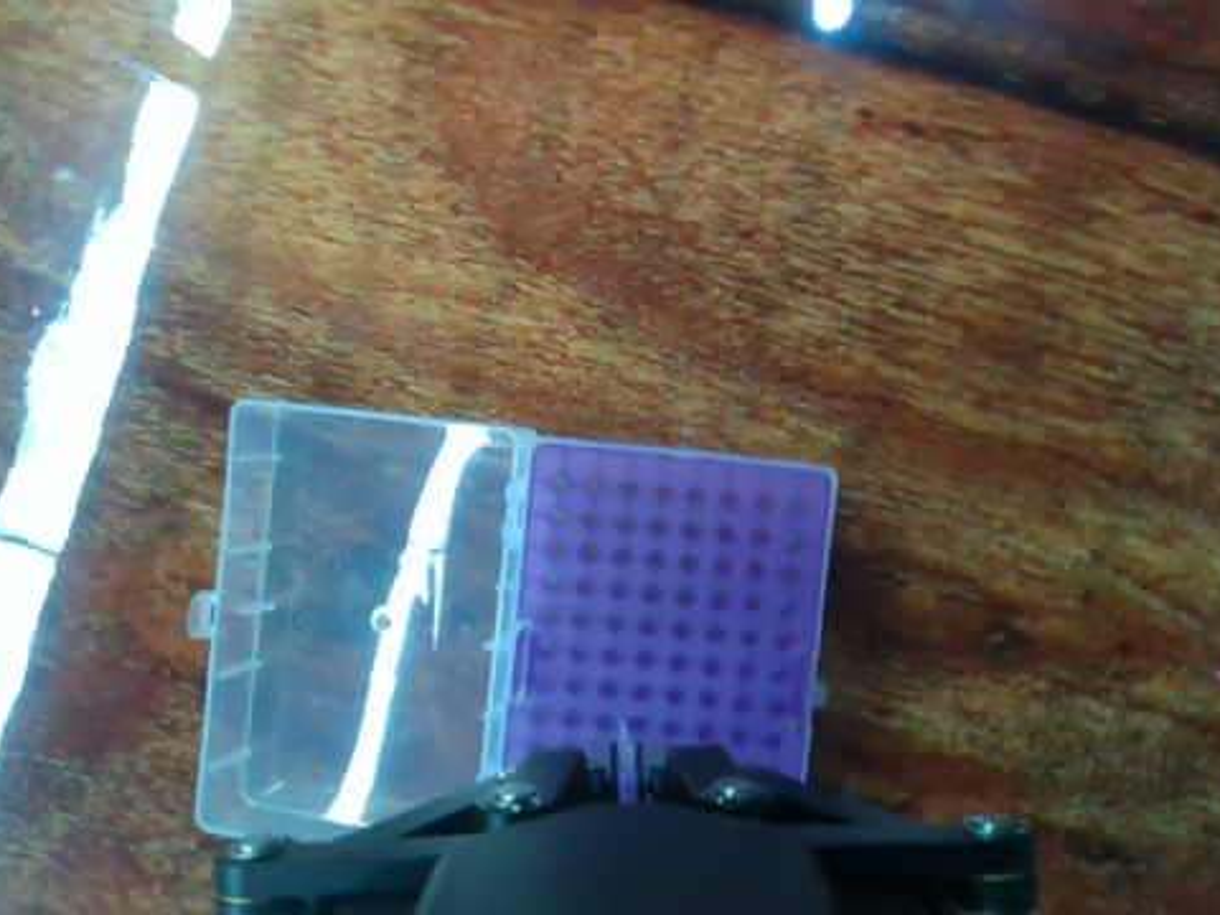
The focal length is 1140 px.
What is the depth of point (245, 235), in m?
0.35
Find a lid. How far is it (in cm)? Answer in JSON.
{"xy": [352, 618], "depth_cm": 35.0}
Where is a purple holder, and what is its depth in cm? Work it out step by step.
Location: (674, 535)
Endpoints: (519, 602), (820, 629)
Span in the image = sqrt((820 - 519)**2 + (629 - 602)**2) = 302 px
Real span ~ 8.0 cm
Depth = focal length * real span / span in the image = 1140 * 8.0 / 302 = 30.2 cm
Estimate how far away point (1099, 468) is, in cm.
34.4
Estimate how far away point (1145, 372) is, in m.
0.34
